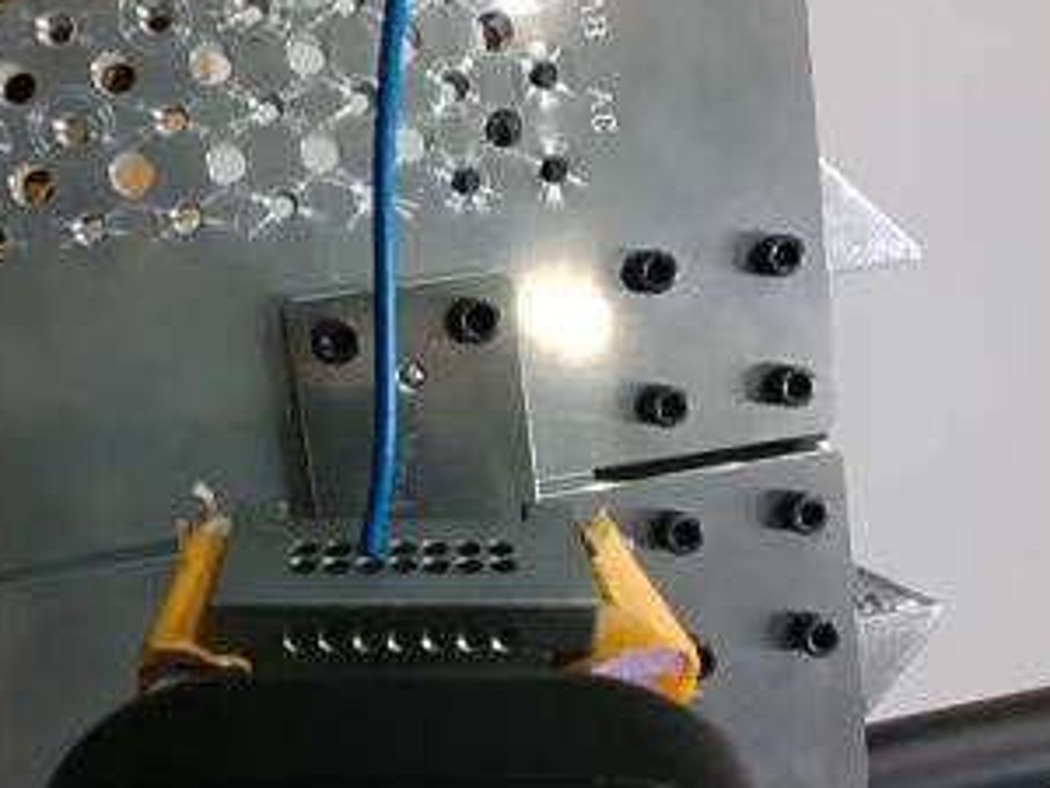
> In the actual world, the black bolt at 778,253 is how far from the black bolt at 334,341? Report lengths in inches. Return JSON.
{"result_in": 4.1}
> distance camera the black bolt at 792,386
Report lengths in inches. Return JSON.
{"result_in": 9.6}
